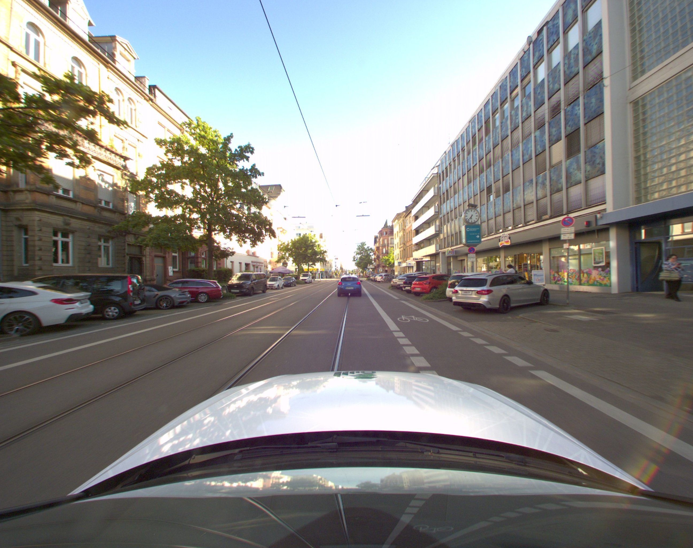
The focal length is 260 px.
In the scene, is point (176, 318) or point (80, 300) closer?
point (80, 300)

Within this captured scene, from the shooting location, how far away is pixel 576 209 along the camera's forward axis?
47.4 feet

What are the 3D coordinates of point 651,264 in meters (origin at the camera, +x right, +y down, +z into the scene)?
(14.07, -0.35, 12.13)

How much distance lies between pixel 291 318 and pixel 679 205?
47.9 feet

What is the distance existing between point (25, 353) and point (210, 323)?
388 centimetres

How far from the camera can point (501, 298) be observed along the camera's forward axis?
9382 mm

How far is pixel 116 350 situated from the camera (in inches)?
224

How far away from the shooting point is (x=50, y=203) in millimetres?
13762

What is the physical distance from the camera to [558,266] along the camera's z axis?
1720 cm

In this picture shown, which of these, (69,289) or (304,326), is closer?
(304,326)

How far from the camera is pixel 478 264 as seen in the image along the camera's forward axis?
2732cm

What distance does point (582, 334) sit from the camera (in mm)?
6017

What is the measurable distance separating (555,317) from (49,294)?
15.5 metres

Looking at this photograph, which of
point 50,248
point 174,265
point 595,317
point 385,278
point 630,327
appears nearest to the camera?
point 630,327

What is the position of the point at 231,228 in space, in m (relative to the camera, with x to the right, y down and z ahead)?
(-8.42, -3.07, 18.25)

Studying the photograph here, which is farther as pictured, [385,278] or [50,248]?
[385,278]

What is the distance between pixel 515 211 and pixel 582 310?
13154 mm

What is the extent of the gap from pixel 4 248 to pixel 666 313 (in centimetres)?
2742

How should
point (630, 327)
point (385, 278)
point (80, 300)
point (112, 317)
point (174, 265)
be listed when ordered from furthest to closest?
point (385, 278), point (174, 265), point (112, 317), point (80, 300), point (630, 327)

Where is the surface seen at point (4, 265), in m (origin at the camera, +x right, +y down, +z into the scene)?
(-17.35, -0.35, 12.97)

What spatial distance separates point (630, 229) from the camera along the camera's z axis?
39.8ft

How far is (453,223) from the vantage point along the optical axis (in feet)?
104

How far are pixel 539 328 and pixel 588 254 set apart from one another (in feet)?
39.2
